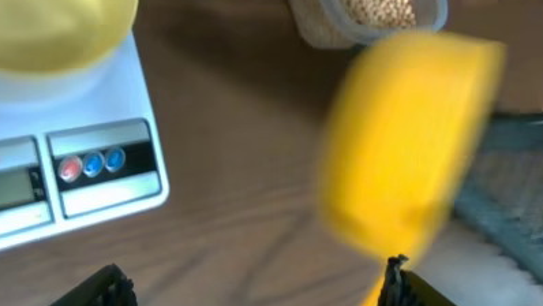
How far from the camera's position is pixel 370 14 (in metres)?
0.40

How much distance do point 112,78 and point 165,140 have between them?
62 millimetres

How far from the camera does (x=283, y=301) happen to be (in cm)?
36.6

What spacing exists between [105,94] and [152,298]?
145mm

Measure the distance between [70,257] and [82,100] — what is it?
0.10 metres

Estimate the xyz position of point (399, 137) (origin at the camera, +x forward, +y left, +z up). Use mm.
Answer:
(109, -31, 4)

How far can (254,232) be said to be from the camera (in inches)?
14.32

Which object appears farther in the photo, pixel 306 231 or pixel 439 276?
pixel 439 276

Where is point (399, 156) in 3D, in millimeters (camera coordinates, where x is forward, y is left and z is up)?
(109, -31, -1)

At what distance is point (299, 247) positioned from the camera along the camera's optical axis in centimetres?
38.4

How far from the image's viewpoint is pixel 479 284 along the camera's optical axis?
0.50 m

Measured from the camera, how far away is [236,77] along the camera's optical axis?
383 mm

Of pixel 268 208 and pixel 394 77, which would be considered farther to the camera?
pixel 268 208

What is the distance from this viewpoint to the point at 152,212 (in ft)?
1.06

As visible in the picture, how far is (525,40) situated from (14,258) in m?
0.72

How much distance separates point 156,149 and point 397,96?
23.4 centimetres

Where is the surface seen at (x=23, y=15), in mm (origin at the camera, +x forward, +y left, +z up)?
(263, 152, 84)

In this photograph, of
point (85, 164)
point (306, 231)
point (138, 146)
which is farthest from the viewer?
point (306, 231)

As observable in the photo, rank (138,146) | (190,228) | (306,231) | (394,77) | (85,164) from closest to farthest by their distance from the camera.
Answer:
(394,77) < (85,164) < (138,146) < (190,228) < (306,231)

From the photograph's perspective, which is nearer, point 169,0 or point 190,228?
point 190,228

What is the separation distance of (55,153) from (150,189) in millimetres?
67

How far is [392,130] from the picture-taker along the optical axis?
0.358 feet

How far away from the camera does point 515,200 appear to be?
13.3 centimetres
